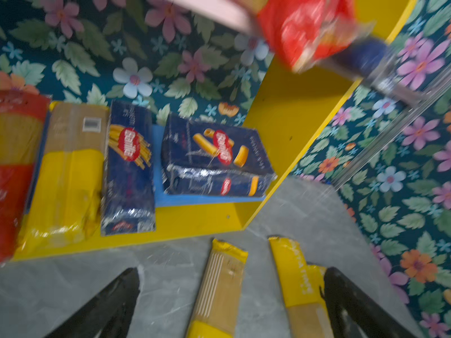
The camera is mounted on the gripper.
The horizontal direction the red-ended pack at (x=9, y=114) must move in the image to reach the yellow PASTATIME bag at (x=214, y=319) is right.
Vertical direction in the photo, the yellow PASTATIME bag at (x=214, y=319) to the red-ended pack at (x=9, y=114): up.
